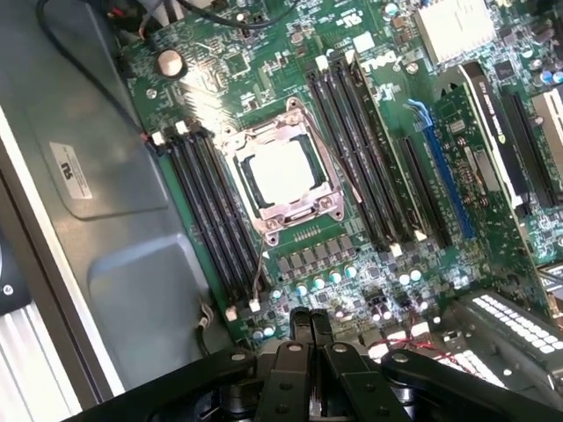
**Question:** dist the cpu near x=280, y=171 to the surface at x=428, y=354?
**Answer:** roughly 174 millimetres

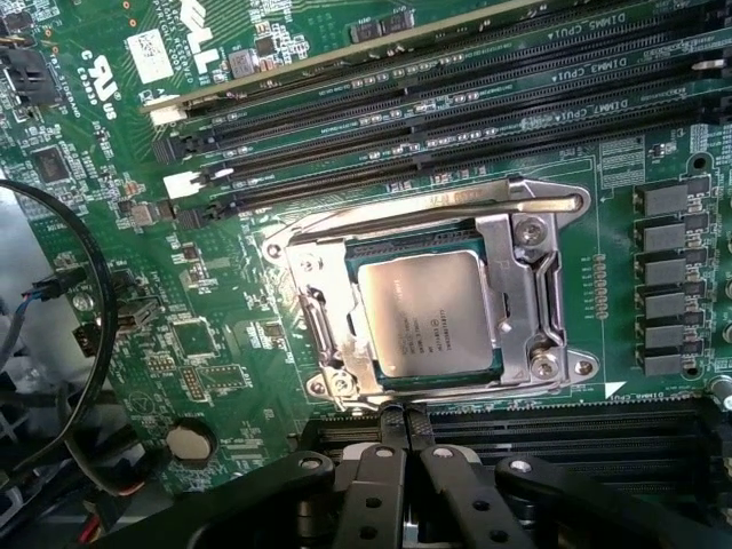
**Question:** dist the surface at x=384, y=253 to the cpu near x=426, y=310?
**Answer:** roughly 22 millimetres

